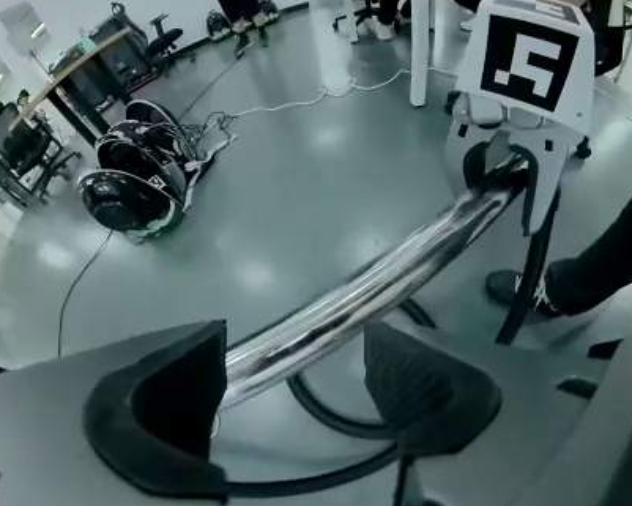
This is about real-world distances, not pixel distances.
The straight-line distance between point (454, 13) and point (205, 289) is 308 centimeters.
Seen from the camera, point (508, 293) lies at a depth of 57 centimeters.
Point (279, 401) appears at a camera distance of 62 centimeters.
